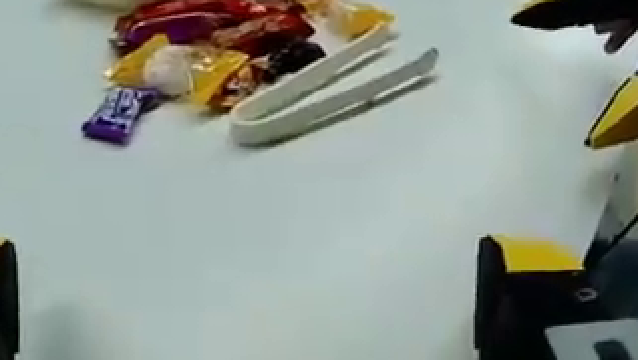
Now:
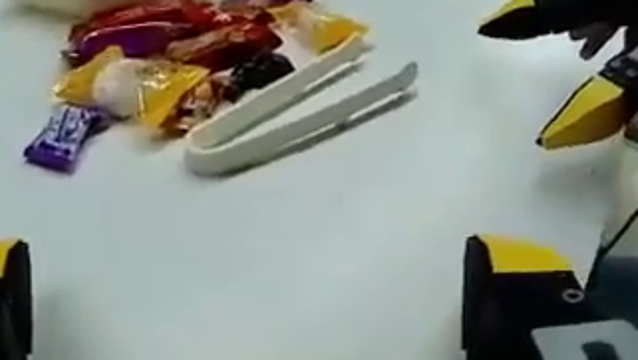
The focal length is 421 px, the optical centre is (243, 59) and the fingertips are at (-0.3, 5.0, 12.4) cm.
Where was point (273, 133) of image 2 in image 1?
[309, 109]
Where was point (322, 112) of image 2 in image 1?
[352, 91]
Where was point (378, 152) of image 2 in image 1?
[405, 128]
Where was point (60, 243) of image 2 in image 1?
[109, 217]
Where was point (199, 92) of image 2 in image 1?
[241, 74]
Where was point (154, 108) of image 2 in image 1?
[201, 88]
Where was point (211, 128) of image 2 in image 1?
[253, 105]
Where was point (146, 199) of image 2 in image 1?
[192, 171]
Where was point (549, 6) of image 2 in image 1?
[575, 1]
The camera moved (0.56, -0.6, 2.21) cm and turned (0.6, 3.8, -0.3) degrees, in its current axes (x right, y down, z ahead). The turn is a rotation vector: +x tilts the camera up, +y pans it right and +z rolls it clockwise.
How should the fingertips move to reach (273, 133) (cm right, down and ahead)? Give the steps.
Match in image 1: (309, 109)
Lens distortion: small
Without the rotation = (309, 109) rotated by (-0.6, -3.8, 0.3) degrees = (280, 113)
Shift in y = 113 - 133 = -20 px
Pixels from centre = 113 - 59 = 54 px
Depth = (focal length * move down - pixels from centre * move ahead) / shift = (421 * (-0.6) - 54 * 2.21) / (-20) = (-252.6 - 119.34) / (-20) = -371.94 / (-20) = 18.6 cm
Right of the camera = (x - centre x) * depth / focal length = (273 - 243) * 18.6 / 421 = 1.3 cm
Down from the camera = (y - centre y) * depth / focal length = (133 - 59) * 18.6 / 421 = 3.3 cm
From the fingertips = (right, down, depth) - fingertips = (1.3, 3.3, 18.6) - (-0.3, 5.0, 12.4) = (1.6, -1.7, 6.2) cm
If I closed now, would that point be between the fingertips? no
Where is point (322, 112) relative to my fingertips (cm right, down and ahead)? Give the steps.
Match in image 1: (352, 91)
Lens distortion: small
Without the rotation = (352, 91) rotated by (-0.6, -3.8, 0.3) degrees = (323, 95)
Shift in y = 95 - 112 = -17 px
Pixels from centre = 95 - 59 = 36 px
Depth = (focal length * move down - pixels from centre * move ahead) / shift = (421 * (-0.6) - 36 * 2.21) / (-17) = (-252.6 - 79.56) / (-17) = -332.16 / (-17) = 19.5 cm
Right of the camera = (x - centre x) * depth / focal length = (322 - 243) * 19.5 / 421 = 3.7 cm
Down from the camera = (y - centre y) * depth / focal length = (112 - 59) * 19.5 / 421 = 2.5 cm
From the fingertips = (right, down, depth) - fingertips = (3.7, 2.5, 19.5) - (-0.3, 5.0, 12.4) = (4.0, -2.5, 7.1) cm
If I closed now, would that point be between the fingertips? no
